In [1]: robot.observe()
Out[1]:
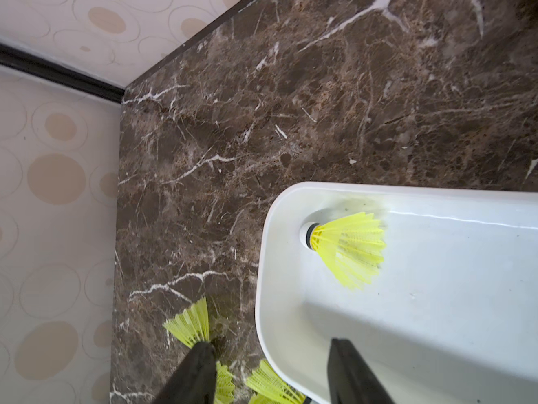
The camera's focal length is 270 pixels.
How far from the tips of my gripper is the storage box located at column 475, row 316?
7.7 inches
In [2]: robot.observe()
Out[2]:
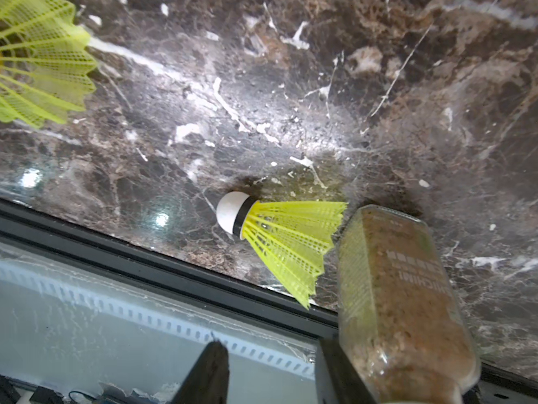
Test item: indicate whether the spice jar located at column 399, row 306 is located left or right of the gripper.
Right
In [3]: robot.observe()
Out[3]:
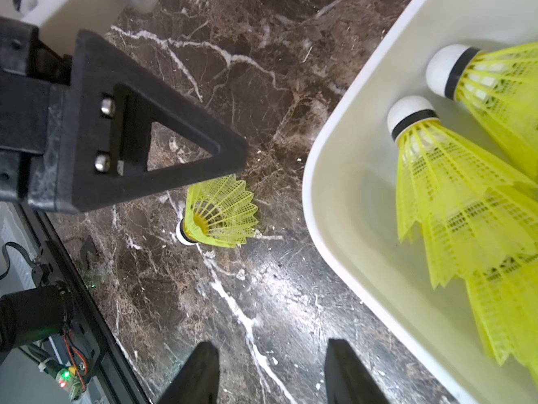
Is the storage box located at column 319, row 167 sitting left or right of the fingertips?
Right
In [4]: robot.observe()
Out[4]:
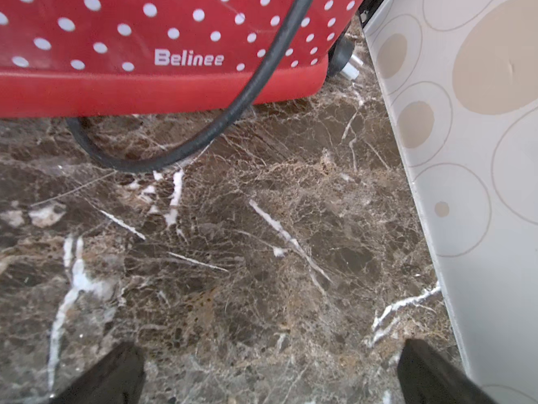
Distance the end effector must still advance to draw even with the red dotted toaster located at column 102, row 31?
3.7 inches
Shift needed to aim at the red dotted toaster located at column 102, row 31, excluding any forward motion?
3.4 inches left / 3.8 inches up
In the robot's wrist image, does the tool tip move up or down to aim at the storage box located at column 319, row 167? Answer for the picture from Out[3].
Up
